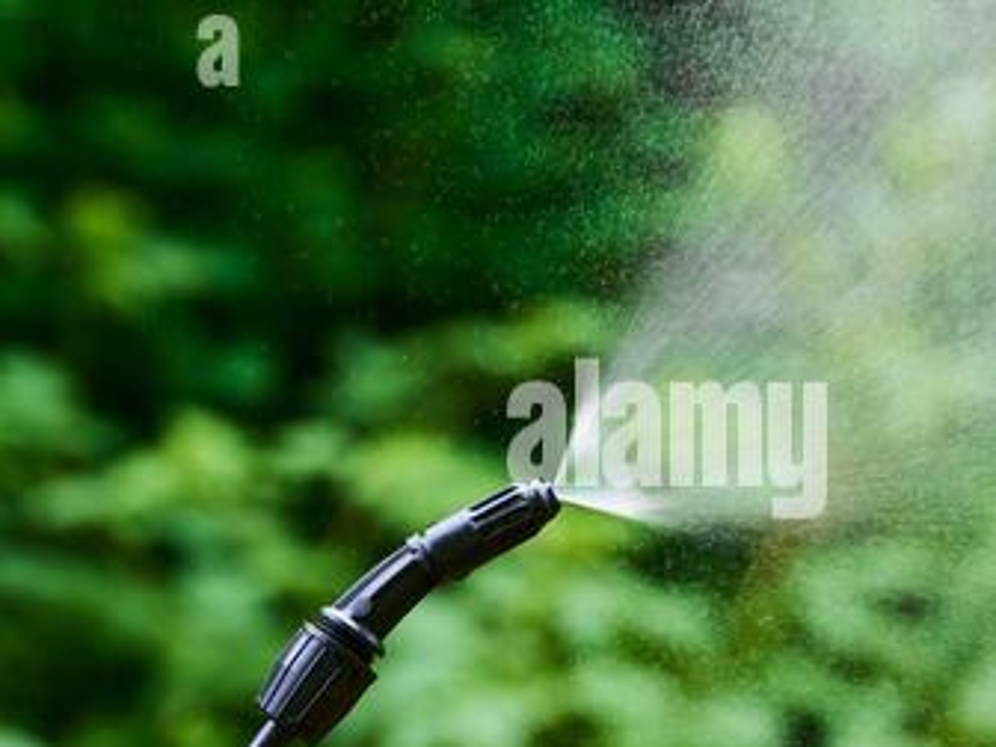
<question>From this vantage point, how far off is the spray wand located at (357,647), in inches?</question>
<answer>34.6 in</answer>
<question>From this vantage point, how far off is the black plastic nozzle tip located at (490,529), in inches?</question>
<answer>34.5 in</answer>
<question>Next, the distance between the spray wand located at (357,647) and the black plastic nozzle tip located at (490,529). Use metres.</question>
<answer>0.059 m</answer>
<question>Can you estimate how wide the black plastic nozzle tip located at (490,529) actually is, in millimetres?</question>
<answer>18 mm</answer>
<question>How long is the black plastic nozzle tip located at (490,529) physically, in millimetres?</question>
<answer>45 mm</answer>
